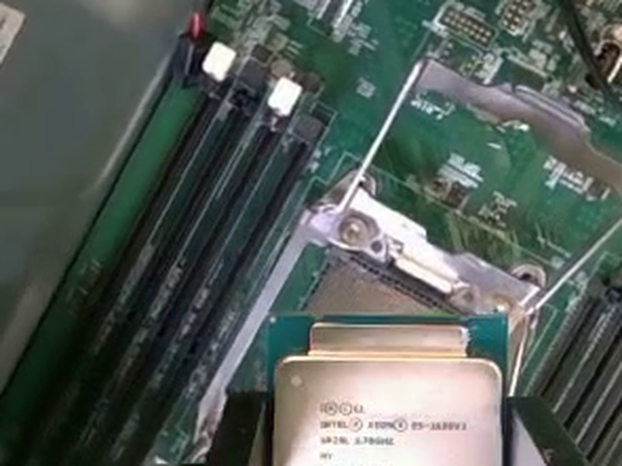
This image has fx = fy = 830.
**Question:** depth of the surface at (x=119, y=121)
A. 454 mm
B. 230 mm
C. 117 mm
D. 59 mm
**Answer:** B

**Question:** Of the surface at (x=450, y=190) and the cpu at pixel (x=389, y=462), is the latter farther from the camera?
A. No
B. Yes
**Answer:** A

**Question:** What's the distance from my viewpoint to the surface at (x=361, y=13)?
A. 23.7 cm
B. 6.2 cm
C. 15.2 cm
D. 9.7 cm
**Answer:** A

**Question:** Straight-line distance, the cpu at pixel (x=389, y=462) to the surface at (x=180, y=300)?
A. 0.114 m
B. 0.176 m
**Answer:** A

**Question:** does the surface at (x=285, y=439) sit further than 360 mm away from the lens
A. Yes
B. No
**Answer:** B

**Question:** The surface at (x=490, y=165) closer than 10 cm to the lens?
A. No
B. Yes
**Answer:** A

